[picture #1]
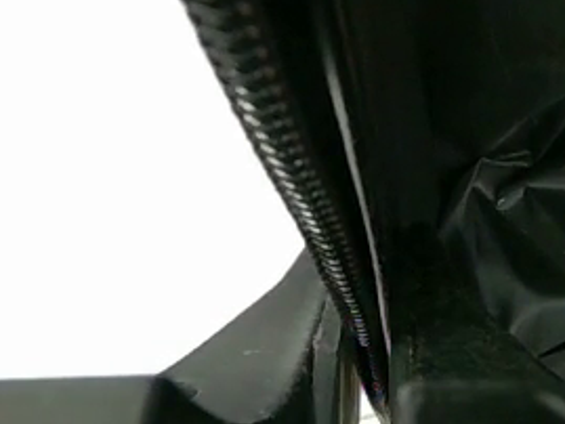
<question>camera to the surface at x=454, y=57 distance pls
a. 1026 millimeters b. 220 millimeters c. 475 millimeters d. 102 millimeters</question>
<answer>b.</answer>
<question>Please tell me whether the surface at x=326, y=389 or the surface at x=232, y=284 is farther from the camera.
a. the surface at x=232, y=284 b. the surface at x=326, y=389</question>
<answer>a.</answer>
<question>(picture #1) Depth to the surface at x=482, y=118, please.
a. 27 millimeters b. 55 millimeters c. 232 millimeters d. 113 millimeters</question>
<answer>c.</answer>
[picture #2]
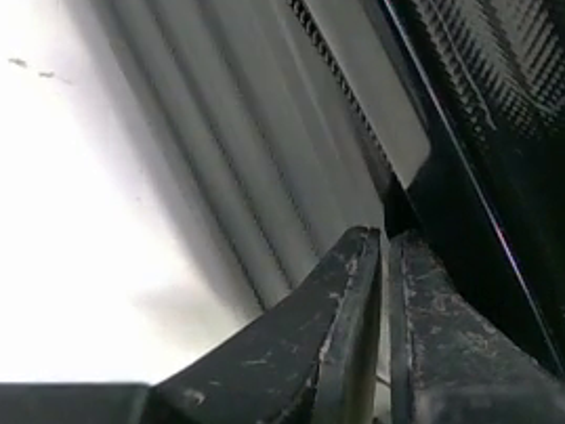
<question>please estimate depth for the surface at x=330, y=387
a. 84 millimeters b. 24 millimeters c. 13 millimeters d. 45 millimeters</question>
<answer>a.</answer>
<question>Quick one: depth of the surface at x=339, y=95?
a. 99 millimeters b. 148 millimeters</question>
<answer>b.</answer>
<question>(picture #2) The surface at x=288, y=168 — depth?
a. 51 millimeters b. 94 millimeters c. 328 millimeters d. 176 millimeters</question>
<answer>d.</answer>
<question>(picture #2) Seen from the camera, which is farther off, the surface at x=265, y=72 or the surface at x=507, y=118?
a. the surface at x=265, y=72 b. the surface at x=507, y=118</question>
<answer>a.</answer>
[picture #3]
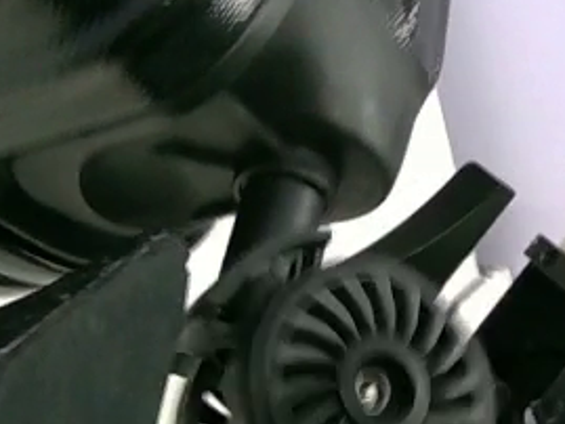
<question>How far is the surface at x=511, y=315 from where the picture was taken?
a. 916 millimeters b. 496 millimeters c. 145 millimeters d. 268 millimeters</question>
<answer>d.</answer>
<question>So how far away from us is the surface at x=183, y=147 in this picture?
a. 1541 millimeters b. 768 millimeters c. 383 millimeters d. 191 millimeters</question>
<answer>d.</answer>
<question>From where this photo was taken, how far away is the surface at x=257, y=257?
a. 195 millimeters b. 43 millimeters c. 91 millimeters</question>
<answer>a.</answer>
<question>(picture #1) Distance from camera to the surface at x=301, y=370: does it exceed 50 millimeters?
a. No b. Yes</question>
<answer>b.</answer>
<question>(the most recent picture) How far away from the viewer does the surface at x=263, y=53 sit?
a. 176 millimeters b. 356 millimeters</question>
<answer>a.</answer>
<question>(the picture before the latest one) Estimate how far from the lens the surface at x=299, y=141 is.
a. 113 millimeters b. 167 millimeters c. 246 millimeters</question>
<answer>b.</answer>
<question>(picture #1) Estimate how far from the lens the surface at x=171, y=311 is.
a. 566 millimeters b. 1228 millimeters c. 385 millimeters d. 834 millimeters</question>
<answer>c.</answer>
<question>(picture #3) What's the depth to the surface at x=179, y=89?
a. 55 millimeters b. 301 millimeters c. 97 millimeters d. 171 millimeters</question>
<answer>d.</answer>
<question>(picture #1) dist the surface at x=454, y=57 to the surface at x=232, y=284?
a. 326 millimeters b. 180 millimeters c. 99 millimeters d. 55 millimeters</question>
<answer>b.</answer>
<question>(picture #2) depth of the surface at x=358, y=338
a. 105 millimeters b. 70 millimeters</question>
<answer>a.</answer>
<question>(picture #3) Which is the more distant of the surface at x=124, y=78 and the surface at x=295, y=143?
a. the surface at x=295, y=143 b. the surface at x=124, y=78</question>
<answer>a.</answer>
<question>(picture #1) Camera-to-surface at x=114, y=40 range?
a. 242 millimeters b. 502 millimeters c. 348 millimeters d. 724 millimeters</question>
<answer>a.</answer>
